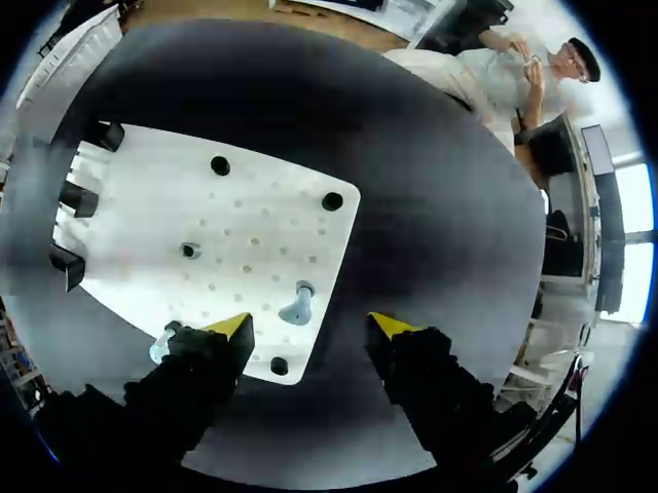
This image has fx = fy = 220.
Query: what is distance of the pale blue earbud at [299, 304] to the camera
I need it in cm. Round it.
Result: 12
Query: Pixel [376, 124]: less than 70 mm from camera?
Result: no
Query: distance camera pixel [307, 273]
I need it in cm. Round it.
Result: 15
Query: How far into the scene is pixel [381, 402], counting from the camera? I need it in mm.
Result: 158
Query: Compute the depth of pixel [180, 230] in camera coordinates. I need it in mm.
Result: 131
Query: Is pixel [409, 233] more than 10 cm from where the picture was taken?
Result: yes
